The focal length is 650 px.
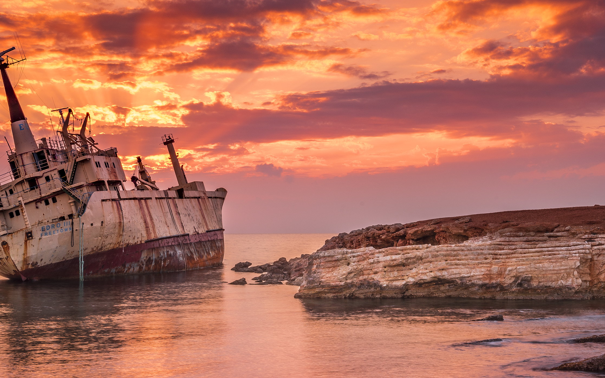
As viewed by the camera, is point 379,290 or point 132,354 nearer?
point 132,354

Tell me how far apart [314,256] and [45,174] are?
25982 millimetres

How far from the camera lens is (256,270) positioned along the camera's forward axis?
7381cm

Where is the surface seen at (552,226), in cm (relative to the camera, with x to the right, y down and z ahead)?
(1301, 196, 3433)

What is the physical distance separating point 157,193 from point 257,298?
24.0m

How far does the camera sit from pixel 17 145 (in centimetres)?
5604

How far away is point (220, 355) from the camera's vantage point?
893 inches

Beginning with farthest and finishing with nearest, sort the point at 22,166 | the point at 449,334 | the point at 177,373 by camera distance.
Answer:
the point at 22,166 > the point at 449,334 > the point at 177,373

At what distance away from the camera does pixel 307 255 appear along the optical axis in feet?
232

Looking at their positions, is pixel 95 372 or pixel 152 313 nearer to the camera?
pixel 95 372

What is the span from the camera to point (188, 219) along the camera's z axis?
2767 inches

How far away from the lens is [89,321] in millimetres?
32592

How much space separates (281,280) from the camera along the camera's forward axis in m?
58.3

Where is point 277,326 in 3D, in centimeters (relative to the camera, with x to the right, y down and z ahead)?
(-110, 605, 2898)

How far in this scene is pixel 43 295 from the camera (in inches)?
1813

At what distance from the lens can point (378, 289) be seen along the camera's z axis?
1415 inches

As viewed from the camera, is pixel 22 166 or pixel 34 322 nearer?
pixel 34 322

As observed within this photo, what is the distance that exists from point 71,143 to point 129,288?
653 inches

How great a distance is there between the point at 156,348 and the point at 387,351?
28.5 ft

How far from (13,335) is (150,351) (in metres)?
8.61

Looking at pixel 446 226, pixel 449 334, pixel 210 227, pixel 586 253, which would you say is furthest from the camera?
pixel 210 227

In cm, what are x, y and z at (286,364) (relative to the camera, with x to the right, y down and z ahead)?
(-51, 545, 2063)

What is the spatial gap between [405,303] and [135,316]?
1412cm
